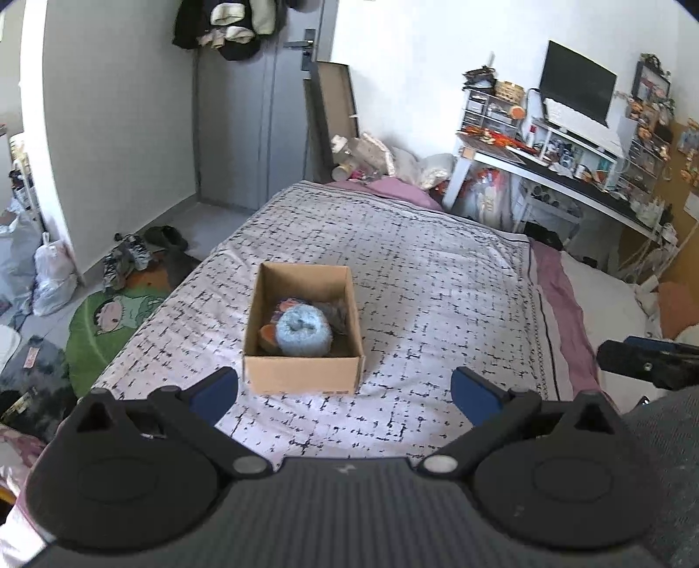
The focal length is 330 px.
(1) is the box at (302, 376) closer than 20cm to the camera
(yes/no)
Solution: no
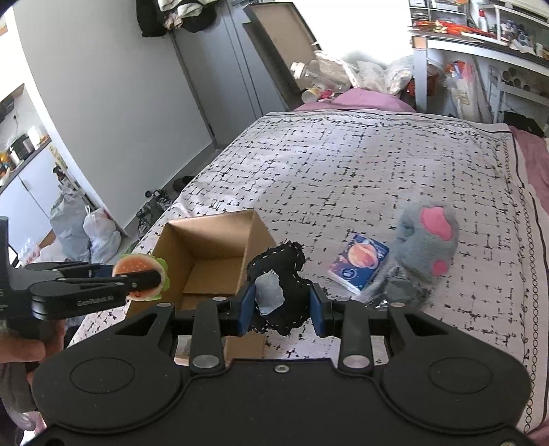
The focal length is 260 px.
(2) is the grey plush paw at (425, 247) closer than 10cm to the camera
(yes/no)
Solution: no
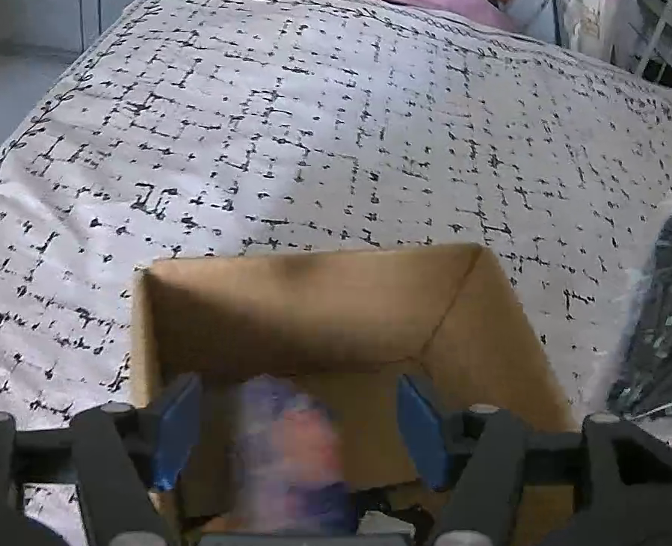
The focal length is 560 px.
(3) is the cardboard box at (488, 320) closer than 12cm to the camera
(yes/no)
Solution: no
